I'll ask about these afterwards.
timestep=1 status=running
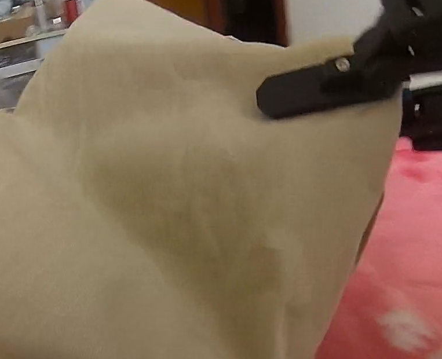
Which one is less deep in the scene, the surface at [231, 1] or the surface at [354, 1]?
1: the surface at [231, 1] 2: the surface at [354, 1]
2
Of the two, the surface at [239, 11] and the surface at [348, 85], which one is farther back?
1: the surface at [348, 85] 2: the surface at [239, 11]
2
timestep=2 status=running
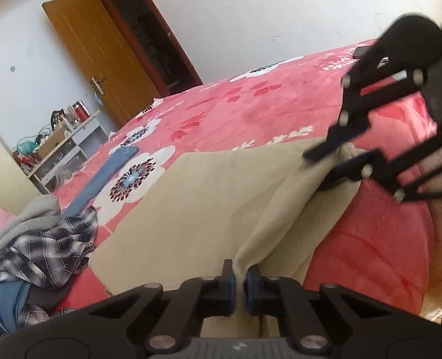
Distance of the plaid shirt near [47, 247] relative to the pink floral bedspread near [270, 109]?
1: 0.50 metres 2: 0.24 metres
1
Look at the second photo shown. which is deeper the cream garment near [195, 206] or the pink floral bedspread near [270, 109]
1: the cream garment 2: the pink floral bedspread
2
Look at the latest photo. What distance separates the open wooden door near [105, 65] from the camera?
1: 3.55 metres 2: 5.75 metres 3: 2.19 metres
3
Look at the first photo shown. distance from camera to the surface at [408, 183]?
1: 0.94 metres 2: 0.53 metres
2
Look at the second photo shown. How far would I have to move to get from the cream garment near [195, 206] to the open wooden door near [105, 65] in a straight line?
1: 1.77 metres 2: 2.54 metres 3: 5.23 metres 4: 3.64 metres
2
